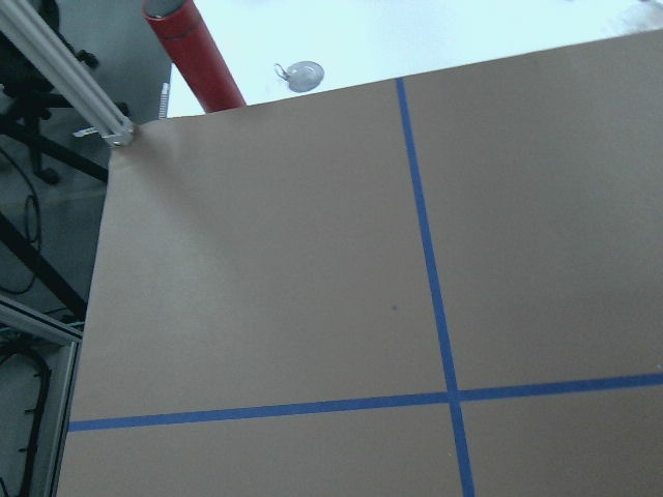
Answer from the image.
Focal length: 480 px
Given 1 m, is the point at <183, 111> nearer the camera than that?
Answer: yes
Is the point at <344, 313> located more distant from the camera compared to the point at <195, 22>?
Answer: no
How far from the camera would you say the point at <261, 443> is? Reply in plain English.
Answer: Roughly 0.458 m.
